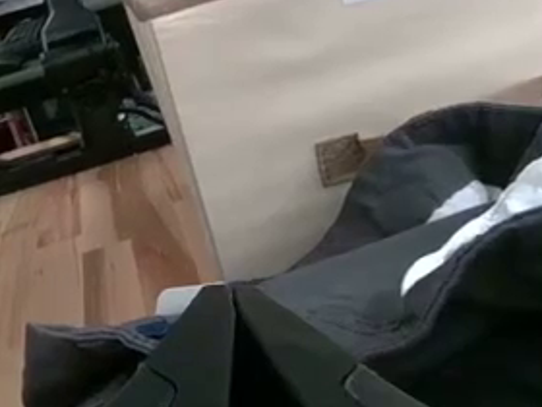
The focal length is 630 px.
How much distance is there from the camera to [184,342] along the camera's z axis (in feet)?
0.259

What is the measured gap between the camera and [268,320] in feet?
0.291

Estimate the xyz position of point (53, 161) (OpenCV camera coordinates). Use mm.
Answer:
(-245, -47, 678)

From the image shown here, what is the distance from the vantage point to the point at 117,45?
679 millimetres

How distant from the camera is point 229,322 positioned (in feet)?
0.285

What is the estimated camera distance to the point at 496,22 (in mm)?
315

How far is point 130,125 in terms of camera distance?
2.323ft

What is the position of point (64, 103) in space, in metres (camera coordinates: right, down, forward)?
(-0.241, -0.117, 0.707)

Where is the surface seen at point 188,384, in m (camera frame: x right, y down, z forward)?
(-0.009, 0.020, 0.068)

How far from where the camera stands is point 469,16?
31.0 cm

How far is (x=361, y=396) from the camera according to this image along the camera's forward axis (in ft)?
0.224

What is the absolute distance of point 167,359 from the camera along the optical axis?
0.241 feet
